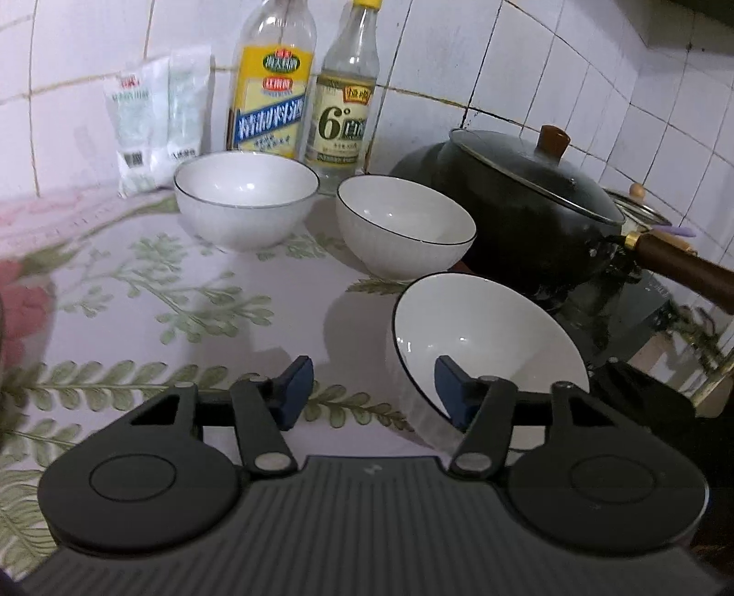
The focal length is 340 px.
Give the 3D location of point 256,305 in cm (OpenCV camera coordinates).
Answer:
(-7.7, 1.4, 22.6)

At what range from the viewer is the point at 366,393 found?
0.192 metres

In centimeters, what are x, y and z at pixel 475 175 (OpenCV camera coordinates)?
(10.8, -11.1, 32.8)

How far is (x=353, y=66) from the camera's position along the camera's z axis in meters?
0.318

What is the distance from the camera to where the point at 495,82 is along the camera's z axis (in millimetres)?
462

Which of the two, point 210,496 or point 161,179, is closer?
point 210,496

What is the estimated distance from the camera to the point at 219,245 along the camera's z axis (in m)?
0.245

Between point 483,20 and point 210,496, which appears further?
point 483,20

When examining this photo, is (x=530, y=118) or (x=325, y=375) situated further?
(x=530, y=118)

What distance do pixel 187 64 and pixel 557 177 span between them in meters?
0.404

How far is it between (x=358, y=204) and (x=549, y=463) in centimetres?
27.0

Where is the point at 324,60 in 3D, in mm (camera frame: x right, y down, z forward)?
(-51, -249, 322)

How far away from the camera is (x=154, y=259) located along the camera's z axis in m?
0.232

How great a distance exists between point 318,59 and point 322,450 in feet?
1.270

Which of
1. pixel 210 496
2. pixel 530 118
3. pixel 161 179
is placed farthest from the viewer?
pixel 530 118

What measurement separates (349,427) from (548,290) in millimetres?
291

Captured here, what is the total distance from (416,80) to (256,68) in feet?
0.778

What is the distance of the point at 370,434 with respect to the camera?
17.1cm

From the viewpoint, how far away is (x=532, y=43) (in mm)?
431

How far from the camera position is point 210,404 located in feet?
0.276

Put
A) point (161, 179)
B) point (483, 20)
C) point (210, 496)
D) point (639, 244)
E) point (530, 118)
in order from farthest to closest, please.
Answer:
1. point (530, 118)
2. point (483, 20)
3. point (161, 179)
4. point (639, 244)
5. point (210, 496)

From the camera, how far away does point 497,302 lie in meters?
0.209

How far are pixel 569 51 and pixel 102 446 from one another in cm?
77.9
